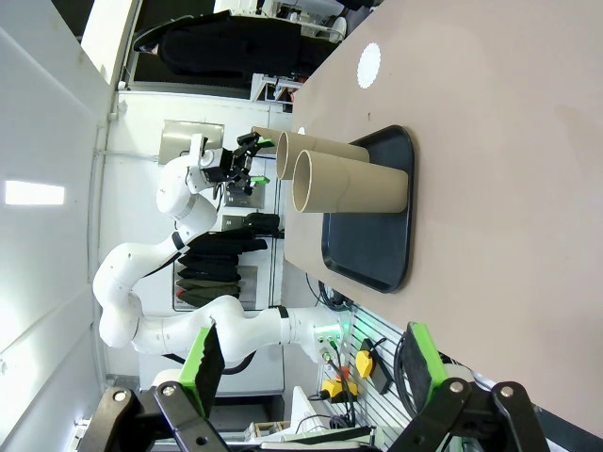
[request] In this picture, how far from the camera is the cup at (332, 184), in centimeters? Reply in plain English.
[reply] The depth of the cup at (332, 184) is 43 centimeters.
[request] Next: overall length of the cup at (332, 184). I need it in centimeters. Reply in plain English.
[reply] The estimated length of the cup at (332, 184) is 17 centimeters.
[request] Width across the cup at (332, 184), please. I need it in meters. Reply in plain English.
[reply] The cup at (332, 184) measures 0.07 meters across.
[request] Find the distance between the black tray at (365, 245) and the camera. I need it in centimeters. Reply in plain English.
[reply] The depth of the black tray at (365, 245) is 61 centimeters.
